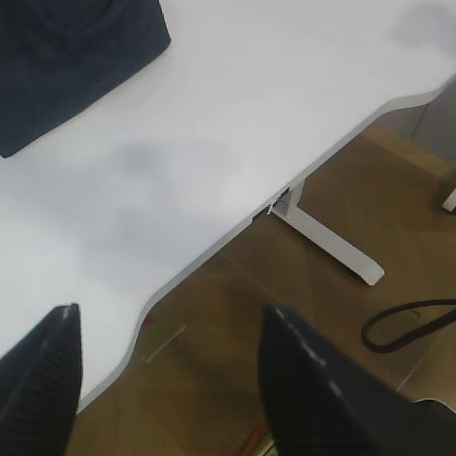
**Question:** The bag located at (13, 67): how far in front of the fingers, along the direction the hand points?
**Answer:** I'd say 237mm.

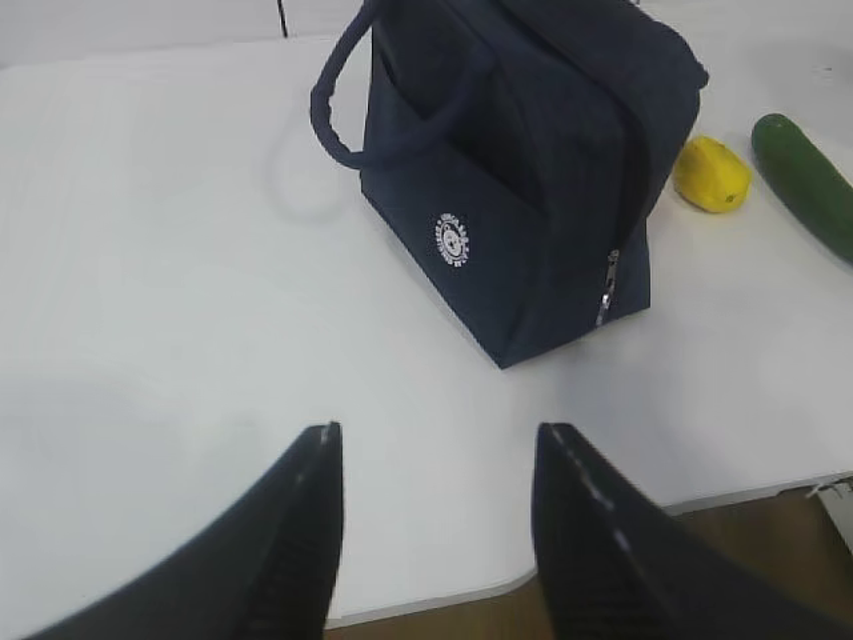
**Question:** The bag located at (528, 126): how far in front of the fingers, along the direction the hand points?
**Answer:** I'd say 176mm.

